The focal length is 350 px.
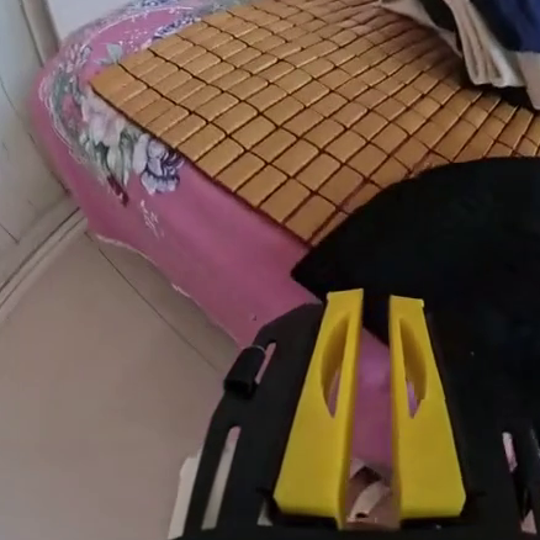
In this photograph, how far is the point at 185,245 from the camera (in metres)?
0.424

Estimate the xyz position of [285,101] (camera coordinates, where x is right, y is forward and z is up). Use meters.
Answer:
(0.010, 0.418, 0.211)

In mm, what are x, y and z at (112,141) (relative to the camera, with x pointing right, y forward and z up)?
(-215, 437, 166)

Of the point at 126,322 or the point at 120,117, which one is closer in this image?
the point at 120,117

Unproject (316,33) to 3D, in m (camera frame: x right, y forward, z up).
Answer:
(0.050, 0.501, 0.387)

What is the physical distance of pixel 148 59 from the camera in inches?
18.44

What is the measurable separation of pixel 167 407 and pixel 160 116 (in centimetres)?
75.1

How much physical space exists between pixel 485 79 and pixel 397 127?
180mm

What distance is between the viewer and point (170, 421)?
2.916 ft

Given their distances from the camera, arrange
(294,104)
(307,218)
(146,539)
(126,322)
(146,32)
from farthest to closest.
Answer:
(126,322)
(146,539)
(146,32)
(294,104)
(307,218)

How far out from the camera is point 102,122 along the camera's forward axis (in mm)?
442

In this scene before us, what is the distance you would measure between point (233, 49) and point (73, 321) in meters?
0.901

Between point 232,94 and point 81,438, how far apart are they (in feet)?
3.100

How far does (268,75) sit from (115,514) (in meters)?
1.049

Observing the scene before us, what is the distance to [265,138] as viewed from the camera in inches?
15.50

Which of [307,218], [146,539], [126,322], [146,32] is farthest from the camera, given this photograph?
[126,322]

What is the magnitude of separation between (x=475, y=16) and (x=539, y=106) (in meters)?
0.165

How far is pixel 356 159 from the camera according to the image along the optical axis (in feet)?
1.233

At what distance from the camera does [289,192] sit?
354 mm

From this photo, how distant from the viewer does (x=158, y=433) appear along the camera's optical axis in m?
0.874

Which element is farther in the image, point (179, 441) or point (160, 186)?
point (179, 441)

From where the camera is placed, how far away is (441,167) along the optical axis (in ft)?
1.155

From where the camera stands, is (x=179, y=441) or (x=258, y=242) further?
(x=179, y=441)
